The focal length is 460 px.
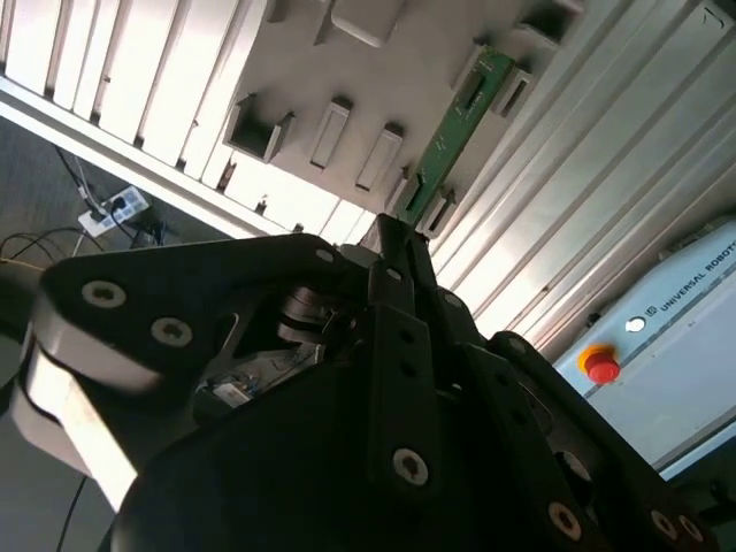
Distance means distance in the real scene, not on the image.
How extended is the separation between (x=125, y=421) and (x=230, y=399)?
5.885ft

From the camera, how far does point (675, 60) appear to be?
0.34 metres

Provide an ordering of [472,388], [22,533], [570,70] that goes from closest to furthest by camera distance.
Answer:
1. [472,388]
2. [570,70]
3. [22,533]

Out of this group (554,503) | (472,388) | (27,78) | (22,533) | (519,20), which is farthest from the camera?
(22,533)

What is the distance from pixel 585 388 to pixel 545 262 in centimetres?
13.8

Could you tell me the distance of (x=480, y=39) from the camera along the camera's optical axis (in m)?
0.34

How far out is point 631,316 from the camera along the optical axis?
0.41 metres

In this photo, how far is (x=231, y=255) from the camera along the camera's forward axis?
0.10 meters

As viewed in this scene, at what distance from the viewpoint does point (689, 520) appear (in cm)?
8.7

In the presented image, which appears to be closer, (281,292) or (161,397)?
(161,397)

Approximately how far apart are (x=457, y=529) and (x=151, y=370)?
52 mm

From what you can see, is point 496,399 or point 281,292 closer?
point 496,399

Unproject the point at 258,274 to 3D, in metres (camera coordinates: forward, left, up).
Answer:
(0.100, 0.024, 0.000)

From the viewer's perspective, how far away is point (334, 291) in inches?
4.52

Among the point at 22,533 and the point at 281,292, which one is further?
the point at 22,533

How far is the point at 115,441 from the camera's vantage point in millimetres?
66

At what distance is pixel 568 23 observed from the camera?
0.30 meters

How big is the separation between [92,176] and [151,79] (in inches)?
44.85

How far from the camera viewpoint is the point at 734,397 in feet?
1.54

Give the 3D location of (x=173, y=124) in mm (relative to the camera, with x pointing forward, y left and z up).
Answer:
(390, 167, 127)

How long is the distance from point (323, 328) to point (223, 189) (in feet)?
1.12

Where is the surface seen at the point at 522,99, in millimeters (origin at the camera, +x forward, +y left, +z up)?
(335, -116, 128)

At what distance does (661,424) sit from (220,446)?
22.23 inches
